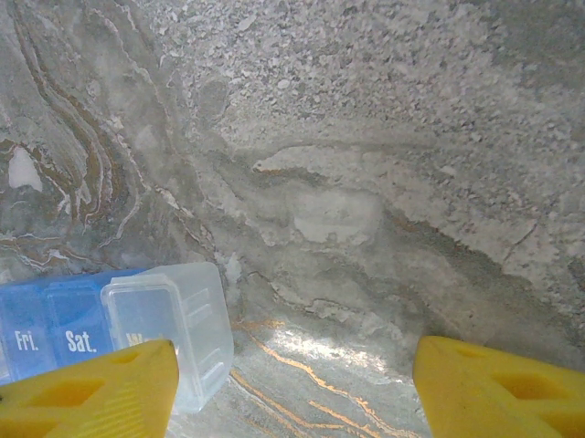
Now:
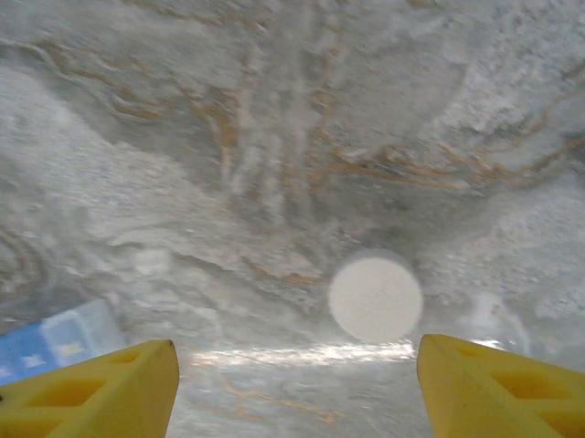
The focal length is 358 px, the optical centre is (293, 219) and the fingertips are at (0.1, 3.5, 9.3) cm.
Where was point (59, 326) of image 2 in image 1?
[131, 295]
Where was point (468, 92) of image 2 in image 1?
out of view
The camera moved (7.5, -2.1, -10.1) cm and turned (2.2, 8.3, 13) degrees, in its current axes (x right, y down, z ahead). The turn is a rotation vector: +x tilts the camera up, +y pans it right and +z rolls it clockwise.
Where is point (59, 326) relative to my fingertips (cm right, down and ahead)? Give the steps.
Same point in image 1: (131, 295)
Lens distortion: small
Without the rotation = (131, 295) rotated by (-2.2, -8.3, -13) degrees = (87, 360)
Disparity in y = 360 - 326 = 34 px
Pixels from centre = 360 - 219 = 141 px
Depth = (focal length * move down - pixels from centre * move ahead) / disparity = (358 * (-2.1) - 141 * (-10.1)) / 34 = (-751.8 - (-1424.1)) / 34 = 672.3 / 34 = 19.8 cm
Right of the camera: about -13.1 cm
Down from the camera: about 6.0 cm
Offset = (right, down, depth) - fingertips = (-13.1, 6.0, 19.8) - (0.1, 3.5, 9.3) = (-13.2, 2.5, 10.5) cm
Between the fingers? no
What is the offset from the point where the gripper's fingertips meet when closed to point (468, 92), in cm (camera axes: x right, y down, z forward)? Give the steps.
Same point in image 1: out of view, so can't triangulate
Estimated depth: about 14.7 cm
Right of the camera = (x - centre x) * depth / focal length = (468 - 293) * 14.7 / 358 = 7.2 cm
Down from the camera = (y - centre y) * depth / focal length = (92 - 219) * 14.7 / 358 = -5.2 cm
Offset = (right, down, depth) - fingertips = (7.2, -5.2, 14.7) - (0.1, 3.5, 9.3) = (7.1, -8.7, 5.4) cm
Between the fingers? no
